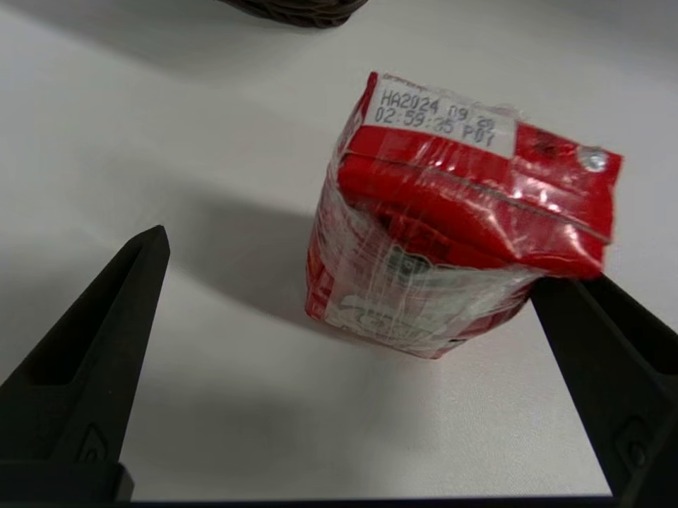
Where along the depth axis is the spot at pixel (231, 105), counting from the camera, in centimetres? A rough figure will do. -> Around 19 centimetres.
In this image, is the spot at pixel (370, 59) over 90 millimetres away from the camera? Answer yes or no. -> yes
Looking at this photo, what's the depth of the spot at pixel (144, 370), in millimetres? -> The camera is 150 millimetres from the spot at pixel (144, 370).
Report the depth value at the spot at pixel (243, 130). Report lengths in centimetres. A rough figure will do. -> About 18 centimetres.
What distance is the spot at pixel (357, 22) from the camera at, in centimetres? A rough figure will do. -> The camera is 20 centimetres from the spot at pixel (357, 22).
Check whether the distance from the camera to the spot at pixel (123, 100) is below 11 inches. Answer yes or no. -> yes
